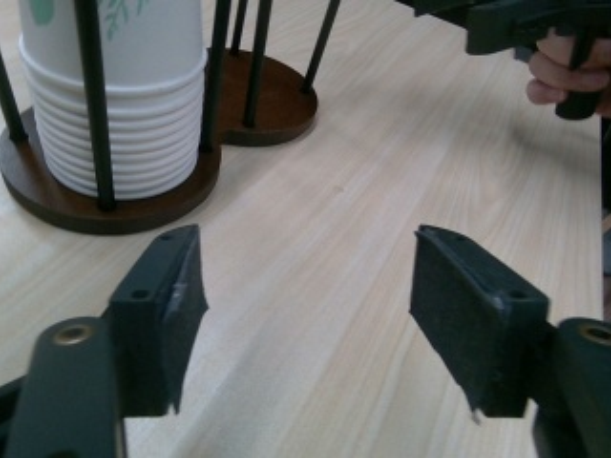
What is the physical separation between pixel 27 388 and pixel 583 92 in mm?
350

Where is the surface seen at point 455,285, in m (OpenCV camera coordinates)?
(0.030, 0.011, 0.086)

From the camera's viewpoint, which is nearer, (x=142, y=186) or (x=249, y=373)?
(x=249, y=373)

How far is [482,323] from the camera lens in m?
0.077

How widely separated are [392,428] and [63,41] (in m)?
0.180

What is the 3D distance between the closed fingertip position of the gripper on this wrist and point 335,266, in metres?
0.089

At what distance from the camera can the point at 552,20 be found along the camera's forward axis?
0.713ft

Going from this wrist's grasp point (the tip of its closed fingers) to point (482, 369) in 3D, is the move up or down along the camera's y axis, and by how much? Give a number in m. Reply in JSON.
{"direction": "down", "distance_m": 0.018}

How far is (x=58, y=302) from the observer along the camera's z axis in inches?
5.95

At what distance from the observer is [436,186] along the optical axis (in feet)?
0.883

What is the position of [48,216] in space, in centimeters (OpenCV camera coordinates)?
(-11.2, -0.5, 17.1)

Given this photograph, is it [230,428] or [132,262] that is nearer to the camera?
[230,428]

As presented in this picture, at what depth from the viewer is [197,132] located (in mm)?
190

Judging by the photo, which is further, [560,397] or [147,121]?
[147,121]

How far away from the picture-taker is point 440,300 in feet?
0.302

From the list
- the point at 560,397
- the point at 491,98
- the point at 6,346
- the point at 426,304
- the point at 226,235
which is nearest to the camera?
the point at 560,397

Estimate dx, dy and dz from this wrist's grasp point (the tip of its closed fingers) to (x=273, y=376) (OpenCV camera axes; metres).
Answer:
(-0.011, 0.048, 0.042)

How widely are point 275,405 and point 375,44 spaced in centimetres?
36.5

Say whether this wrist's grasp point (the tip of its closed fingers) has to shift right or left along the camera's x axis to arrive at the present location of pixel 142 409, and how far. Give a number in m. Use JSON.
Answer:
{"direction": "left", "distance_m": 0.029}

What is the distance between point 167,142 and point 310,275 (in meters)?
0.087

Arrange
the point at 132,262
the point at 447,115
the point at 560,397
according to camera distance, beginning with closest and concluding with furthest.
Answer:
the point at 560,397, the point at 132,262, the point at 447,115

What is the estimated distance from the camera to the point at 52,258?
0.163m

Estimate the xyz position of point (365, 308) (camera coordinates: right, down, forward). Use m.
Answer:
(0.027, 0.036, 0.189)

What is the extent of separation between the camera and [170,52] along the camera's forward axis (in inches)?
5.79

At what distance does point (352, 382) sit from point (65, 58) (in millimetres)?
159

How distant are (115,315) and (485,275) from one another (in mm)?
67

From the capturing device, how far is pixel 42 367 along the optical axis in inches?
2.26
